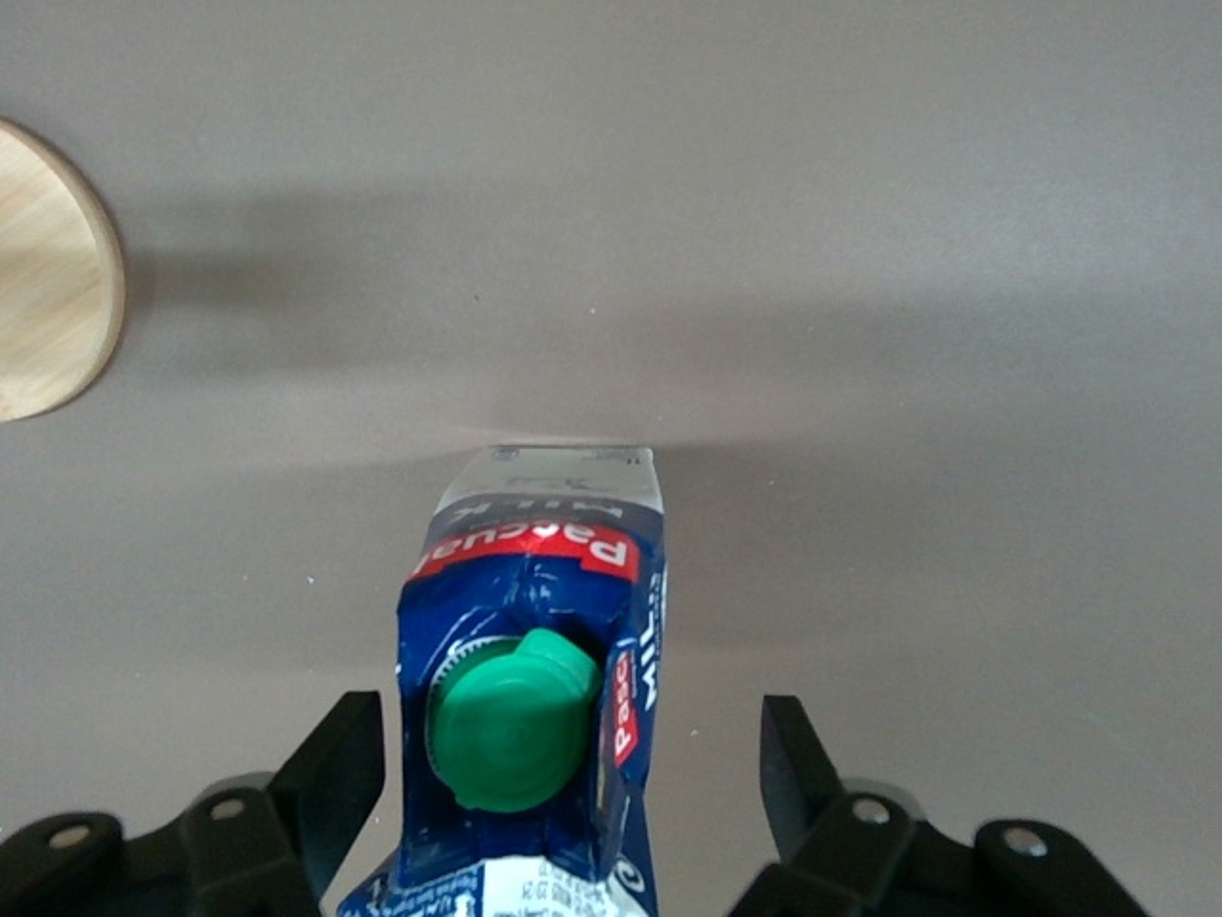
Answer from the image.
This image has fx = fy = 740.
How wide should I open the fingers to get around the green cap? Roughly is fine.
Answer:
Probably around 30 mm.
